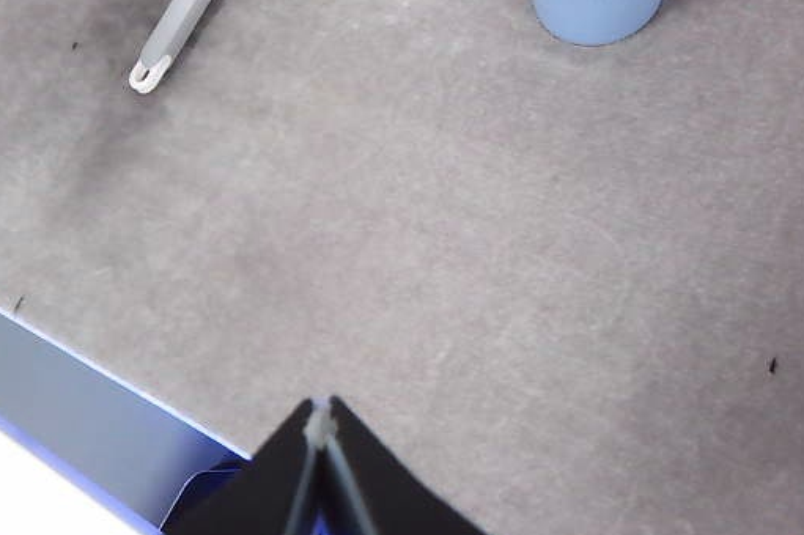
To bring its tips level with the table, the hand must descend 6.8 in.
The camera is 11.9 in above the table.
